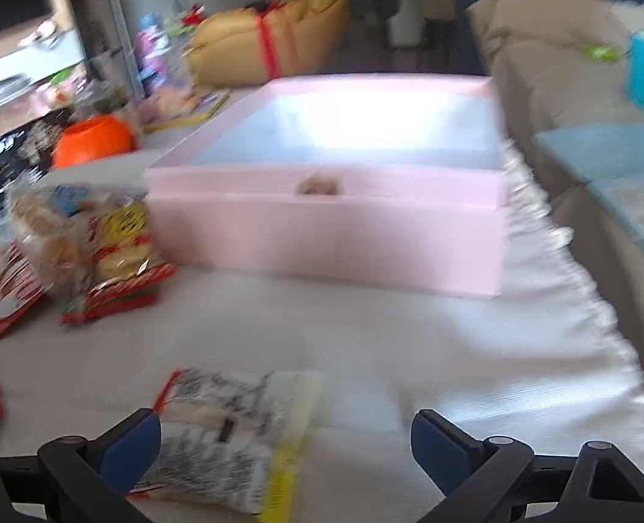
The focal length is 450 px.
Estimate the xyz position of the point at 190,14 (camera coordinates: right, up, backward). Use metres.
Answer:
(-1.050, 2.114, -3.328)

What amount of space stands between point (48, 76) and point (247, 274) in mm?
2394

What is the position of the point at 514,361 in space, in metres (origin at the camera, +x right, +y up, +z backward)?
(0.089, -0.044, -0.191)

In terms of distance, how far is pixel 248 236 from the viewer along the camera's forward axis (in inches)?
10.35

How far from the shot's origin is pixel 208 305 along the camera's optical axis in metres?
0.252

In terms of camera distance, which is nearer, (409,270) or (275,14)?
(409,270)

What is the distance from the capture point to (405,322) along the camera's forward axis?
222 millimetres

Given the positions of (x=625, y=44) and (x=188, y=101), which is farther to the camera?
(x=625, y=44)

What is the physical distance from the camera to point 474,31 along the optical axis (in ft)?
5.184

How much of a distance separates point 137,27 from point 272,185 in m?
3.353

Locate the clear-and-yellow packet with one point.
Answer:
[232,446]

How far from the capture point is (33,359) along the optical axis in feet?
0.749

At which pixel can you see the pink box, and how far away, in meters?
(338,221), 0.232 meters

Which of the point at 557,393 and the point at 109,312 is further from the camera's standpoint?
the point at 109,312

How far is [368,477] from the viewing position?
0.156 metres

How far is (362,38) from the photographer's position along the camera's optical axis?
374.0cm

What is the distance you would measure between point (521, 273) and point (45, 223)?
0.313m

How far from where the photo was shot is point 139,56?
2871 millimetres

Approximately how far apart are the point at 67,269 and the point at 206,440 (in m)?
0.137
